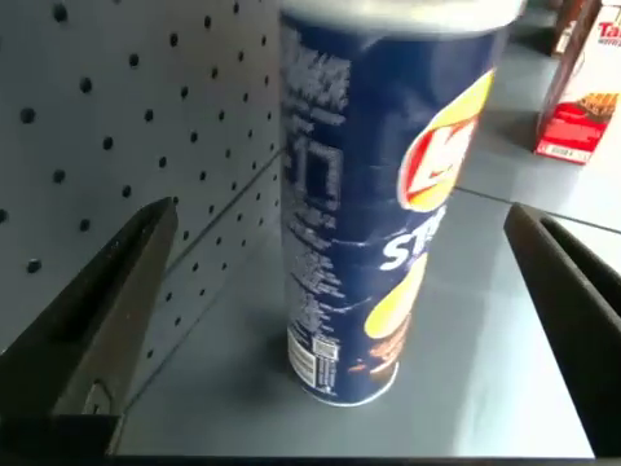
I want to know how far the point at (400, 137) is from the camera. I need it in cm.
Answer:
Close to 12 cm.
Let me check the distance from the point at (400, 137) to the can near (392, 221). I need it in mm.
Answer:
About 32 mm apart.
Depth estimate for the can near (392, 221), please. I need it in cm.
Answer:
Depth: 15 cm.
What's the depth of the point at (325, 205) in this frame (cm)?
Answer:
Around 15 cm.
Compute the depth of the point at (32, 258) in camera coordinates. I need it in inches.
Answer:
The depth is 6 in.
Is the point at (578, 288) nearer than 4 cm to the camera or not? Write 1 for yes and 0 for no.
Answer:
0
